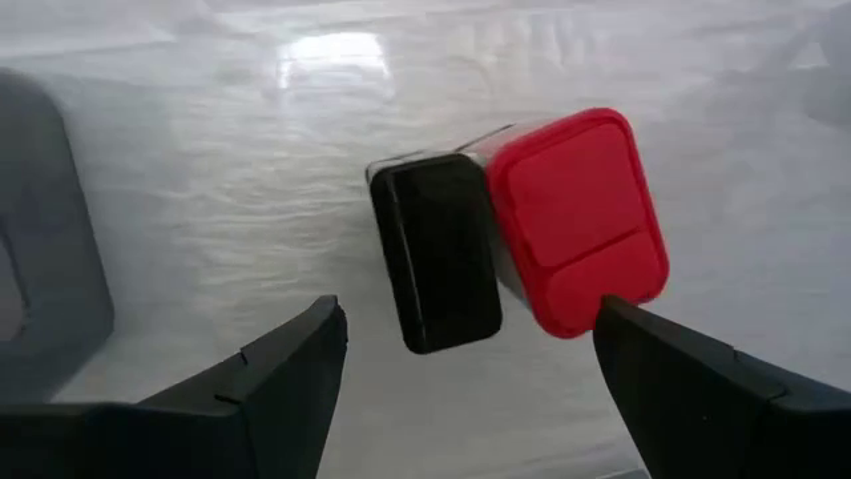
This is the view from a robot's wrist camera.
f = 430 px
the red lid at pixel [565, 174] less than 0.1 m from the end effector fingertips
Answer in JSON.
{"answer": true}
